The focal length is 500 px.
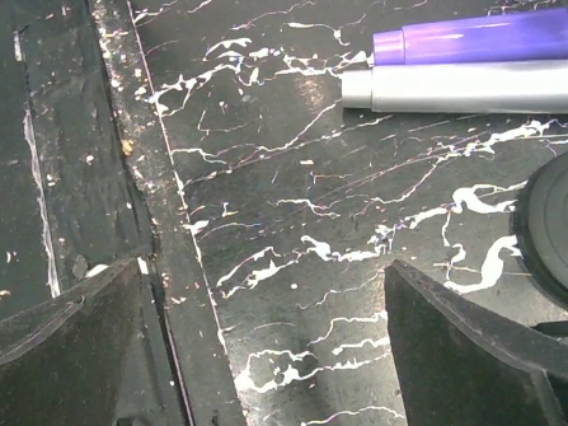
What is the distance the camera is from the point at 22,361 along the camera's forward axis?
77 mm

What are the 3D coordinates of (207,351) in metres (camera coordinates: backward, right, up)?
(-0.317, -0.049, -0.088)

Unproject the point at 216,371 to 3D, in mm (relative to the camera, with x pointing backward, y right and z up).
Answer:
(-313, -43, -100)

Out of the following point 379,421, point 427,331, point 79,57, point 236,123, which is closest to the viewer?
point 427,331

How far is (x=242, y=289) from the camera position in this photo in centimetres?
32.3

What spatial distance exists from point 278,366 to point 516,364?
0.799 feet

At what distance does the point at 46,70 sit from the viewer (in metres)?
0.399

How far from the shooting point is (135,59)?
0.397m

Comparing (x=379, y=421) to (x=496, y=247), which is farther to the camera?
(x=496, y=247)

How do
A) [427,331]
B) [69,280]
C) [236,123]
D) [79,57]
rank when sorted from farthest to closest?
[79,57], [236,123], [69,280], [427,331]

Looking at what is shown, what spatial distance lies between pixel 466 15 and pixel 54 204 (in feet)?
1.105

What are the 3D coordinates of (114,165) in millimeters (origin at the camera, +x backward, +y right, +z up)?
(-366, -126, 35)

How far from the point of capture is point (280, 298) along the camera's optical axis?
12.56 inches

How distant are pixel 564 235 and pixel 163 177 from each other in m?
0.264

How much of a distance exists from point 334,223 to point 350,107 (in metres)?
0.087

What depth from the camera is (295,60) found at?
0.376 m

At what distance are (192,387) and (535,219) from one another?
0.769 ft

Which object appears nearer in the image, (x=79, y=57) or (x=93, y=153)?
(x=93, y=153)

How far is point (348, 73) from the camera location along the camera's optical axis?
339 mm

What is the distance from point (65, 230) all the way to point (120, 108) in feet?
0.344

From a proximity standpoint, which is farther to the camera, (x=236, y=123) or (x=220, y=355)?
(x=236, y=123)

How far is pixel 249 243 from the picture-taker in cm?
33.3

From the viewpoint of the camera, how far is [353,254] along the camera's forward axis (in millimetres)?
323
